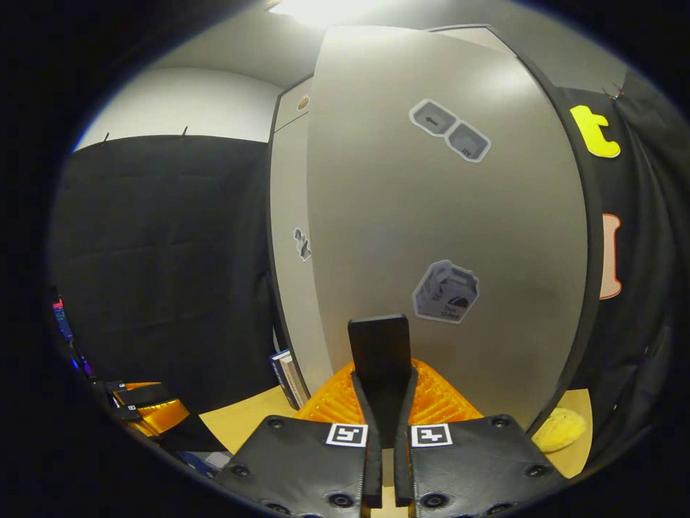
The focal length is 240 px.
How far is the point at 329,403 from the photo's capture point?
0.087 metres

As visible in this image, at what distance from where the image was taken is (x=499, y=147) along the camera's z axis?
4.23 inches

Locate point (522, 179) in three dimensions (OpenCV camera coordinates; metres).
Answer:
(0.109, -0.060, 0.107)

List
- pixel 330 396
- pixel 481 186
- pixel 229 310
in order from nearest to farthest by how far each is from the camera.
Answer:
pixel 330 396 → pixel 481 186 → pixel 229 310

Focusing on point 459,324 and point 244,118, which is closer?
point 459,324

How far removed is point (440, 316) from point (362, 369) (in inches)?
2.45

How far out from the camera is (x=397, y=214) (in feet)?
0.430

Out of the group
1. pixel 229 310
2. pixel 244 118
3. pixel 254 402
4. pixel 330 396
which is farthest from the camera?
pixel 244 118

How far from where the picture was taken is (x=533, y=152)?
100mm

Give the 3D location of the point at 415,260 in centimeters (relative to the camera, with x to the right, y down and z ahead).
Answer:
(4.1, 0.1, 13.2)

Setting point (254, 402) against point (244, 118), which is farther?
point (244, 118)

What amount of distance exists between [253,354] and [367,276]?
1392 millimetres

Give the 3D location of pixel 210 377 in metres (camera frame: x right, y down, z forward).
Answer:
(-0.846, 0.763, 1.036)

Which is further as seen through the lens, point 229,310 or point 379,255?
point 229,310

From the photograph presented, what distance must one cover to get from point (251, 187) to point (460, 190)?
1443 mm

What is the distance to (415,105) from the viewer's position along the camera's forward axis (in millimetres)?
116

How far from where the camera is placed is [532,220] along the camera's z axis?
109mm

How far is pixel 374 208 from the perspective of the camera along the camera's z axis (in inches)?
5.28

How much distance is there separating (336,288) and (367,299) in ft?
0.070

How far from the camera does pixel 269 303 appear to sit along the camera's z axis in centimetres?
134.9

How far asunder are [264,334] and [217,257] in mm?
581

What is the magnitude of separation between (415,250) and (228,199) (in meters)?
1.383

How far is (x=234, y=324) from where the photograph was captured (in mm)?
1190
